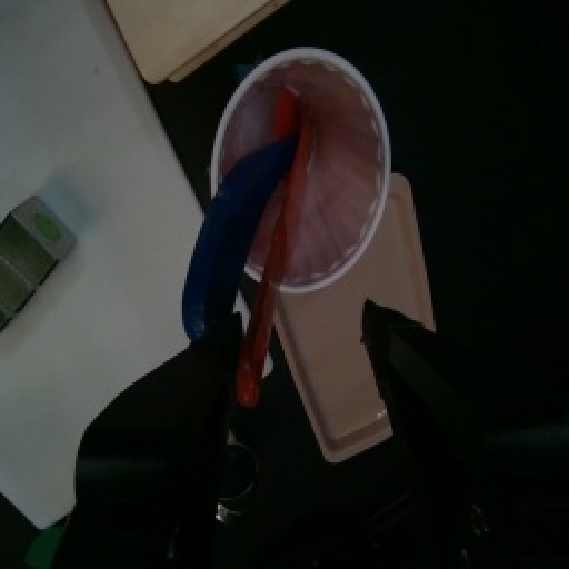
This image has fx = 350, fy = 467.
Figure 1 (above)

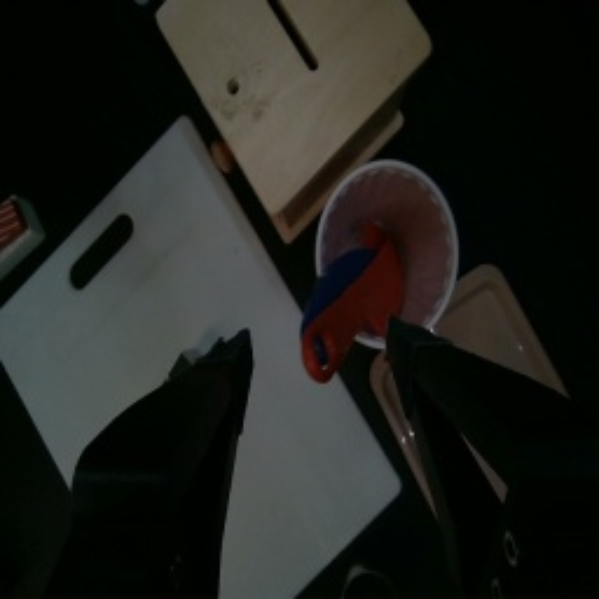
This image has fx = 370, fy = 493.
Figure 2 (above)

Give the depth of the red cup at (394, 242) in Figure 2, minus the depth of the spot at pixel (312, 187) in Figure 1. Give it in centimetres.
8.0
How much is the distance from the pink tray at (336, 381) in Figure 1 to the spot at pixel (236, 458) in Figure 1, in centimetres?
11.7
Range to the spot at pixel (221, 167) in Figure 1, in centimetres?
18.2
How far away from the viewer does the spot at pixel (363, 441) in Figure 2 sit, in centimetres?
34.3
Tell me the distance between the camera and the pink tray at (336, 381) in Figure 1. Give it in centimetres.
35.0
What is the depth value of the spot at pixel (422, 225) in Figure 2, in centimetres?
28.6
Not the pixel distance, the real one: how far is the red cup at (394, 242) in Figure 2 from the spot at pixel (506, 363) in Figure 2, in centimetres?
13.5
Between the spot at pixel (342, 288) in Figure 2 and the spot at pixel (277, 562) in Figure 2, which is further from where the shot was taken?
spot at pixel (277, 562) in Figure 2
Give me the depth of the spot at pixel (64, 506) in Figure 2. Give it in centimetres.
35.9
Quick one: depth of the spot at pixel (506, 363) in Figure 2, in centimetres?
33.7
